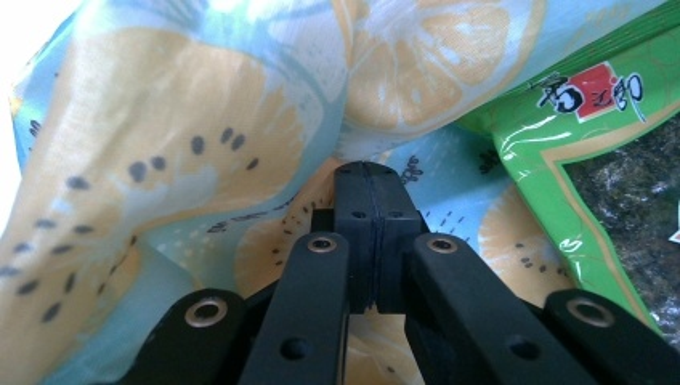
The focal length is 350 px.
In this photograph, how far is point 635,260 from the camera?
77 millimetres

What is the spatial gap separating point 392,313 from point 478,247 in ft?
0.115

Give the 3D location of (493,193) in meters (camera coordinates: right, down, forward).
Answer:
(0.045, 0.000, 0.103)

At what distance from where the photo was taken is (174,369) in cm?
4.8

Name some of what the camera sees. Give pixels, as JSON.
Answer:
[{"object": "lemon-print cloth", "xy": [199, 161]}]

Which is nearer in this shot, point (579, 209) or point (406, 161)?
point (579, 209)

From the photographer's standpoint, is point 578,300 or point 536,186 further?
point 536,186

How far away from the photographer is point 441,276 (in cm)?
6.4

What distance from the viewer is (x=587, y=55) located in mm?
82

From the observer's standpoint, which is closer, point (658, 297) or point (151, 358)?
point (151, 358)

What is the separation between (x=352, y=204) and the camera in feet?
0.270

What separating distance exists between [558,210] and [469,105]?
0.032m

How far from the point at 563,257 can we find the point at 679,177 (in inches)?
1.32

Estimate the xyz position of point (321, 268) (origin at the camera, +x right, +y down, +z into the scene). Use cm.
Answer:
(-0.3, 1.4, 6.5)

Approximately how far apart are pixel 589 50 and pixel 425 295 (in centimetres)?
7.0

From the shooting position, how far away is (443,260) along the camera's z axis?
2.69 inches

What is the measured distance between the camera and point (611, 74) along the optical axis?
82 mm

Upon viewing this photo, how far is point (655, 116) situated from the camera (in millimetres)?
81
